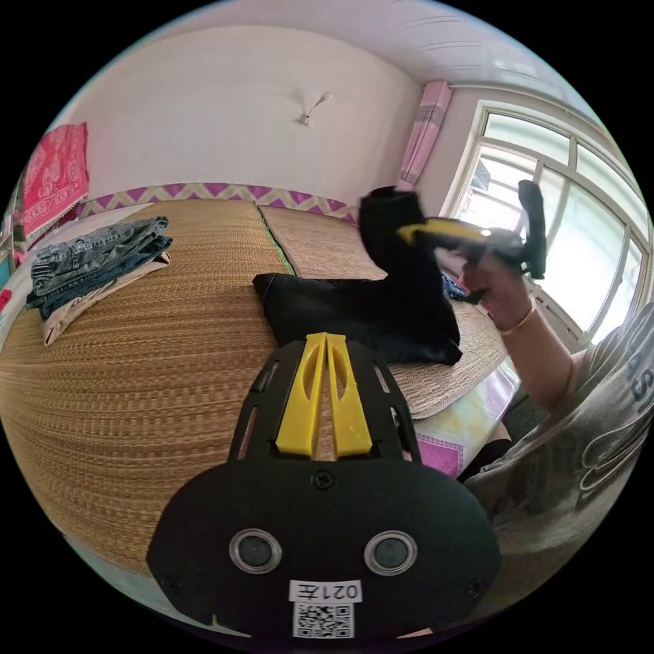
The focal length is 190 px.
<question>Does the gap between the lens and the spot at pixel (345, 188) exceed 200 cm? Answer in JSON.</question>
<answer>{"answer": true}</answer>
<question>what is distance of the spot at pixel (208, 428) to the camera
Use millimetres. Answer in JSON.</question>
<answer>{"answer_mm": 241}</answer>
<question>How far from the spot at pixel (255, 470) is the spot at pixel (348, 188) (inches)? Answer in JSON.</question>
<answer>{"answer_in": 135.4}</answer>
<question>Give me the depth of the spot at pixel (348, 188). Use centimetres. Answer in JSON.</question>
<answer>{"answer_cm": 253.9}</answer>
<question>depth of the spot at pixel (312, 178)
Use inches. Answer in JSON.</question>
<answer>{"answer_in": 88.8}</answer>
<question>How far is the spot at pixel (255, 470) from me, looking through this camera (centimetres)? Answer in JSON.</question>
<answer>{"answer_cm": 4.9}</answer>
